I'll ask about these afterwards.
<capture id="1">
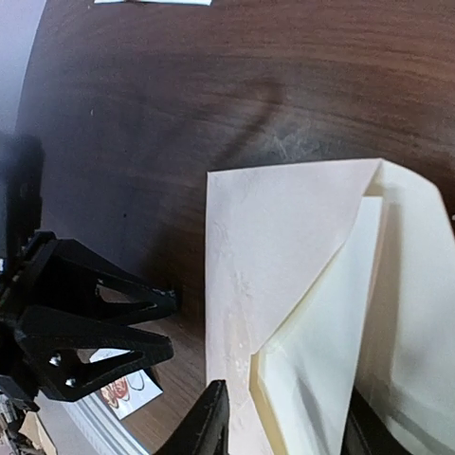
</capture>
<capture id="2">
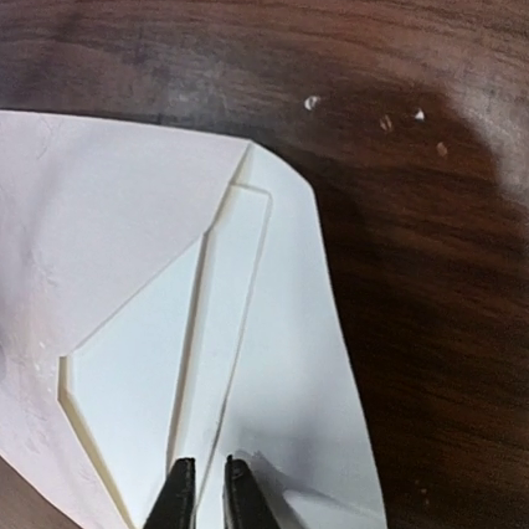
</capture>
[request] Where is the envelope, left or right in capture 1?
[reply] Right
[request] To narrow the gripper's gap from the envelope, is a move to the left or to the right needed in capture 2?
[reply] Left
